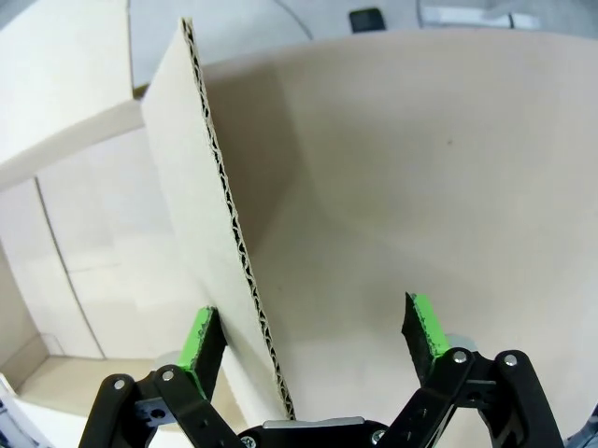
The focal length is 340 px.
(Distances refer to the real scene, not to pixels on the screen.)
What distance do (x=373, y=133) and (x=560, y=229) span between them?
21.0cm

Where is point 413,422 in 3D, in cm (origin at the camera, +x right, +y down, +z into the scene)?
(2.9, 4.8, 7.3)

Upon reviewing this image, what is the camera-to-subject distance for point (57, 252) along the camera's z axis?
1.052ft

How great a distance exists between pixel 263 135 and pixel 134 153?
12.0 centimetres

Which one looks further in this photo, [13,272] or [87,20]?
[13,272]

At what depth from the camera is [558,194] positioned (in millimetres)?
252

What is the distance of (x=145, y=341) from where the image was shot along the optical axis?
1.130ft

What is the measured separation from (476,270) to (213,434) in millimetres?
282

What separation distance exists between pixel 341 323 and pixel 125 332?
24.4cm

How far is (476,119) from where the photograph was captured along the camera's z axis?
0.799 feet

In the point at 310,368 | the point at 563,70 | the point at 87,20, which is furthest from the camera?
the point at 310,368

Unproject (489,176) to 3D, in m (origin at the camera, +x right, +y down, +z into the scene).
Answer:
(0.162, -0.047, 0.257)

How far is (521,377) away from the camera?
0.08 metres

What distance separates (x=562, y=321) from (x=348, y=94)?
0.34m

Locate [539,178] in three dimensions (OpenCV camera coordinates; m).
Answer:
(0.217, -0.048, 0.250)

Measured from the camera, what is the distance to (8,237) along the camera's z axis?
1.067 feet

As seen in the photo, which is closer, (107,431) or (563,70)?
(107,431)

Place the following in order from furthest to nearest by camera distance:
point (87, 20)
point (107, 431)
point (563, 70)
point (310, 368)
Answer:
point (310, 368) > point (563, 70) > point (87, 20) > point (107, 431)

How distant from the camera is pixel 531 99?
0.23 m

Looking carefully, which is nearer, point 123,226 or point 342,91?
point 342,91

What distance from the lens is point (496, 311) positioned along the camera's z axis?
296 millimetres

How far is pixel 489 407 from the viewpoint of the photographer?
0.292 ft

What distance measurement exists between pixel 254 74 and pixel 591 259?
1.259ft
